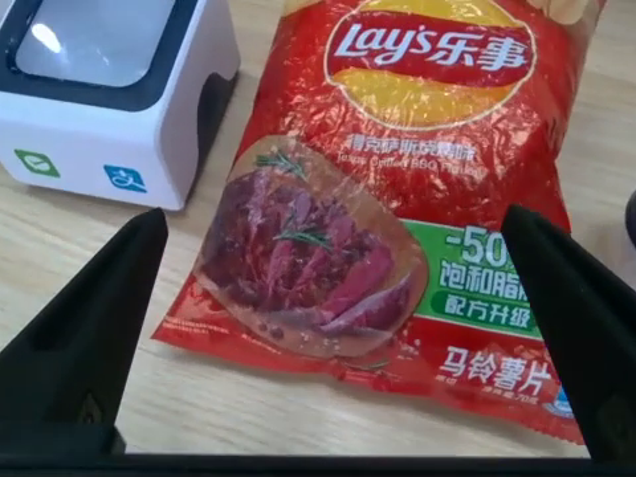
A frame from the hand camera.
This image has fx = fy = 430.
How far from the camera would you say the spot at (x=199, y=198) is (inches)? Round it.

about 9 inches

How far from the camera would you say the spot at (x=90, y=249) is (inches)? Round it.

about 9 inches

How far from the camera would you say the spot at (x=172, y=247) is (inches)? Round it.

about 9 inches

How far from the camera would you say the spot at (x=138, y=21) is (inches)? Round it.

about 8 inches

How far from the camera would you say the spot at (x=213, y=388) is (inches)? Round it.

about 8 inches

